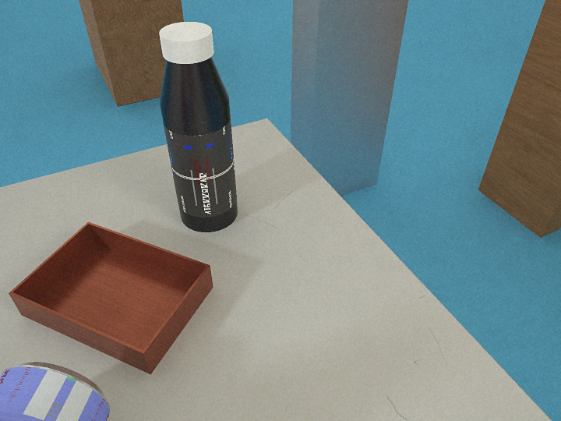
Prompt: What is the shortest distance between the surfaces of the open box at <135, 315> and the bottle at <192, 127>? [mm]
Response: 40mm

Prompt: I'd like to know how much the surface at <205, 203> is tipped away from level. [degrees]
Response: 90 degrees

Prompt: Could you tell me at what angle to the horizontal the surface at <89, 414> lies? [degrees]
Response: 68 degrees

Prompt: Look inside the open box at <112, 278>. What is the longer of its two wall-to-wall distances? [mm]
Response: 94mm

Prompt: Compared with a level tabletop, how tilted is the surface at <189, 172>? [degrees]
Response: 90 degrees

